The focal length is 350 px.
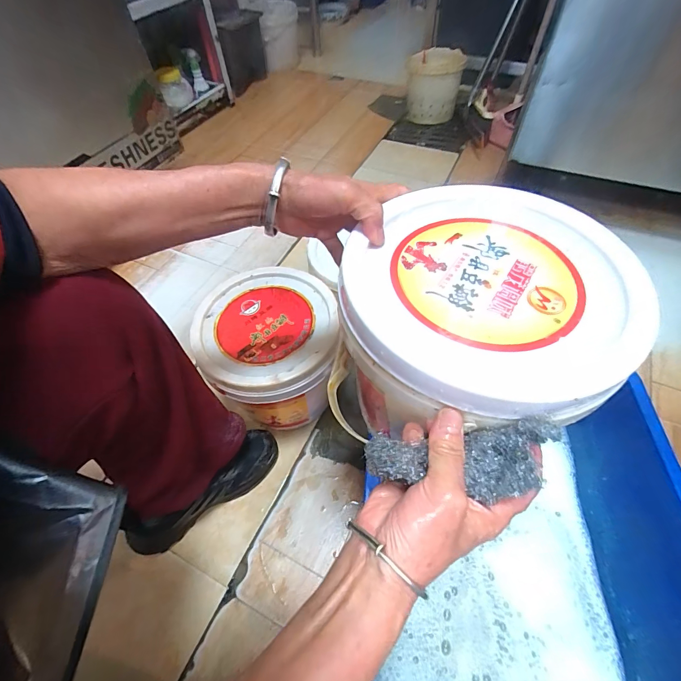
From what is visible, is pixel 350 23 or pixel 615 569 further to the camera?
pixel 350 23

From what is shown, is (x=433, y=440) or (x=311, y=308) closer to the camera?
(x=433, y=440)

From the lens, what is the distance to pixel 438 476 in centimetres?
22.3

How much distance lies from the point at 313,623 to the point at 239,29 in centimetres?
196.9

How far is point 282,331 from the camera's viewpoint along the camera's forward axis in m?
0.575

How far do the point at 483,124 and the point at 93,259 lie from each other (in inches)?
54.67

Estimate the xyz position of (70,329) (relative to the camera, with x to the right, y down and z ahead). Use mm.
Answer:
(-221, -9, 290)

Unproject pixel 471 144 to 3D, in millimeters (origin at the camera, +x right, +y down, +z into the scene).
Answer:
(477, -715, 1293)

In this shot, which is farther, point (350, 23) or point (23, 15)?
point (350, 23)

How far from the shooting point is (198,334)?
0.579 metres

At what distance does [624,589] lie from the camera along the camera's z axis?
47.1 centimetres

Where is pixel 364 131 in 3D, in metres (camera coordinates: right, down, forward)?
(0.103, -0.881, 1.496)

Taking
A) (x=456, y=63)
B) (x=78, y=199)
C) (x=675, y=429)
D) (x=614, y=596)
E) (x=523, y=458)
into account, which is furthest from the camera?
(x=456, y=63)

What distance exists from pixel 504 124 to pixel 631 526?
1256mm

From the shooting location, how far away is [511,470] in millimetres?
226

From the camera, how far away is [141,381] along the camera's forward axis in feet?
1.099

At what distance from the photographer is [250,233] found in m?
1.012

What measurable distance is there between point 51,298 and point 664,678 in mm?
740

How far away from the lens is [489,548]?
1.786 feet

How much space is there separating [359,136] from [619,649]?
1.682 meters

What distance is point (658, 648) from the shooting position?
1.367ft

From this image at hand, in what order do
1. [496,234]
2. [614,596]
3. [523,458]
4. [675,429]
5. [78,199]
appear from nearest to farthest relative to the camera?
[523,458]
[78,199]
[496,234]
[614,596]
[675,429]

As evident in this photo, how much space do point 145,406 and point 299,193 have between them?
0.839ft
